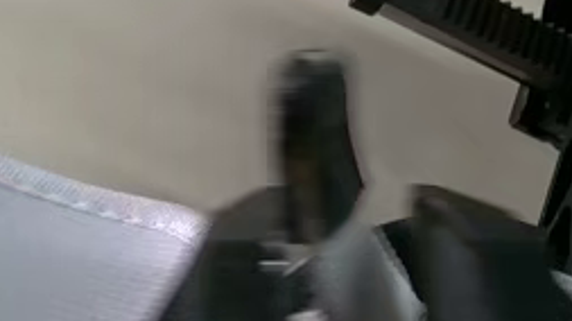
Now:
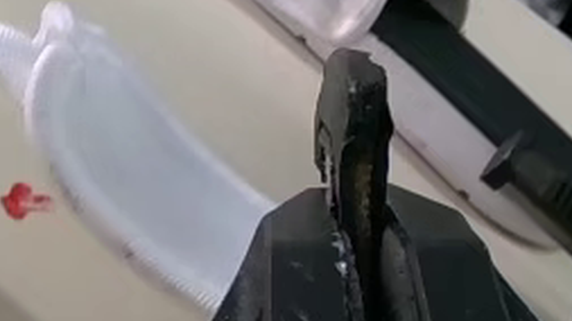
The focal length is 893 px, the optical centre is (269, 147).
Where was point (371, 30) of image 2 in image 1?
out of view
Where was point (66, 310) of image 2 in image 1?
out of view
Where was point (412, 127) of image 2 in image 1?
out of view
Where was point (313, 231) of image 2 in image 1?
on the gripper
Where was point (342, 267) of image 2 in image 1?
on the gripper
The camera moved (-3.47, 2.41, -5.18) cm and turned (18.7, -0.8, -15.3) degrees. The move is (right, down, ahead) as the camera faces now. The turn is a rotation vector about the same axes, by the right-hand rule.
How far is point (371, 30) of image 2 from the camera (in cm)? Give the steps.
Match in image 1: out of view, so can't triangulate
Depth ~ 35.7 cm
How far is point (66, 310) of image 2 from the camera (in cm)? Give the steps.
Match in image 1: out of view, so can't triangulate
Depth ~ 18.8 cm
